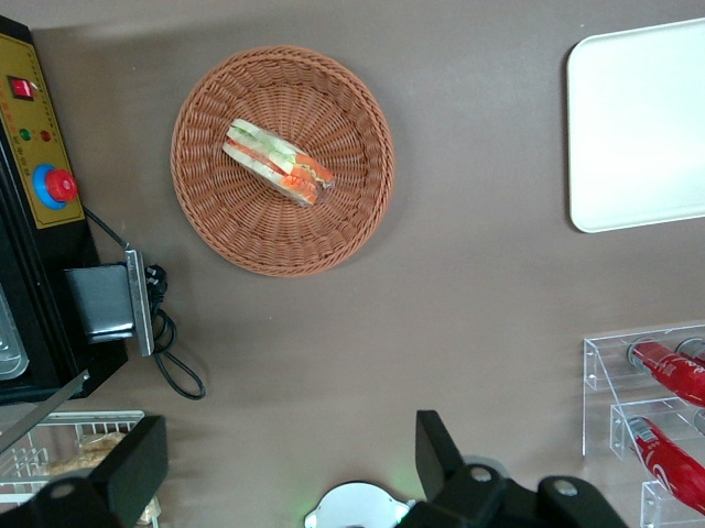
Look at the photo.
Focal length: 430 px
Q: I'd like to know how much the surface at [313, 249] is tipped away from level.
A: 47 deg
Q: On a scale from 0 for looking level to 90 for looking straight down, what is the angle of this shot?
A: 76 deg
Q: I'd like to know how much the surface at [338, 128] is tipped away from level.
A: 2 deg
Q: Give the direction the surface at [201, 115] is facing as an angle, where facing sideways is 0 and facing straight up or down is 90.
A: 35 deg
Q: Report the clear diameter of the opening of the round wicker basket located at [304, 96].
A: 27cm
